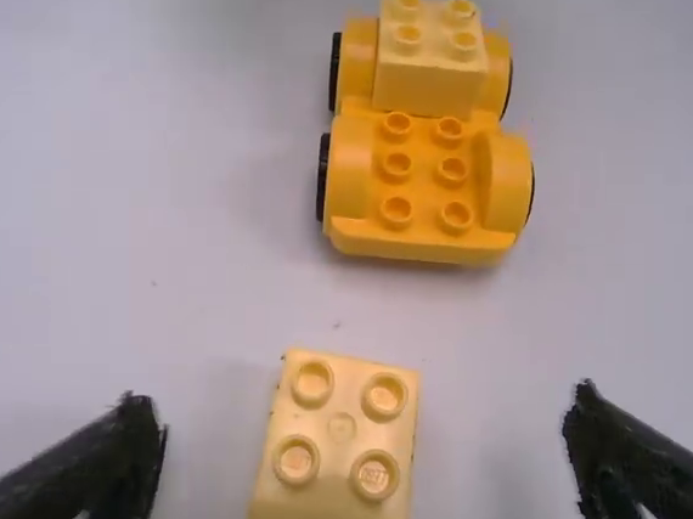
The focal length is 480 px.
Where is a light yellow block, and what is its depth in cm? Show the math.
Location: (333, 480)
Edge pixels: (265, 442), (412, 455)
Apparent size = sqrt((412 - 265)**2 + (455 - 442)**2) = 148 px
Real size ~ 3.1 cm
Depth = focal length * real size / apparent size = 480 * 3.1 / 148 = 10.1 cm
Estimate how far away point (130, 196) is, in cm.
15.1
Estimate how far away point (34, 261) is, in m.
0.14
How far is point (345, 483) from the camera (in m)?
0.10
